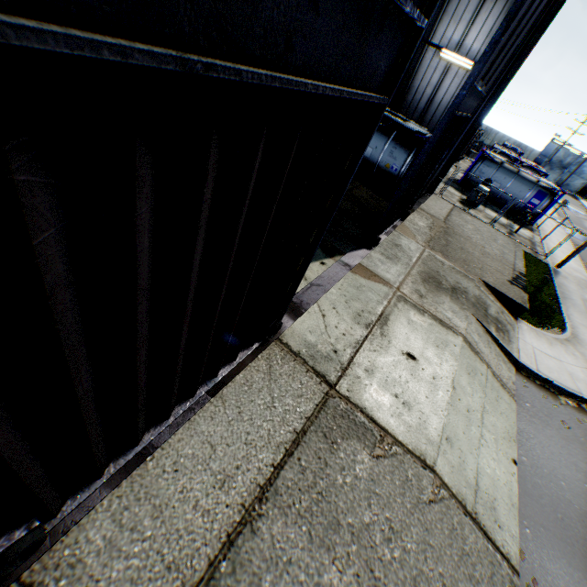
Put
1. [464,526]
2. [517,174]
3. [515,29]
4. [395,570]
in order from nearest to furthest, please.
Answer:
[395,570], [464,526], [515,29], [517,174]

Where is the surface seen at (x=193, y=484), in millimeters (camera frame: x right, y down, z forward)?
(-1327, 2527, 3879)

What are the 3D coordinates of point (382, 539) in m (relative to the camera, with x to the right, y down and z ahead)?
(1.26, 3.51, 4.18)

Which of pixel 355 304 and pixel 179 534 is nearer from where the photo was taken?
pixel 179 534

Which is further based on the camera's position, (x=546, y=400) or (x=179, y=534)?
(x=546, y=400)

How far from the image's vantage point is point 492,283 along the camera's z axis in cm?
1190

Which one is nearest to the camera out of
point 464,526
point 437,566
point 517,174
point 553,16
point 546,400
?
point 437,566

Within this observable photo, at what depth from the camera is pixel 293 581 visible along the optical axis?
11.6ft

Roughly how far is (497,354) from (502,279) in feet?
15.9

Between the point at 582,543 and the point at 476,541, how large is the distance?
3.13m

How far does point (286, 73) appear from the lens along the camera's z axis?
6.21 feet

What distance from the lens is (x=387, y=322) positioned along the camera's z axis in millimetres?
7746

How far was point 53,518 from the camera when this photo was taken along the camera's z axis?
10.4 feet

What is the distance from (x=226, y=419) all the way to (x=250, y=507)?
122 centimetres

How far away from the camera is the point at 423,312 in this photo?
8.67 meters

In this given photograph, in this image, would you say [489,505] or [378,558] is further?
[489,505]

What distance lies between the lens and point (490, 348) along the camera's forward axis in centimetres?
919

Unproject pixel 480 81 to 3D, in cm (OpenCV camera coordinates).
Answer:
(504, -574, 793)

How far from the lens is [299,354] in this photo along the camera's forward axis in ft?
19.7

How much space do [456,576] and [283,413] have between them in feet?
11.4

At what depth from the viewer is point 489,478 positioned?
6.00 metres

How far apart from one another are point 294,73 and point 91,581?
16.4 ft

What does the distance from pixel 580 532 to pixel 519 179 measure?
2545 cm
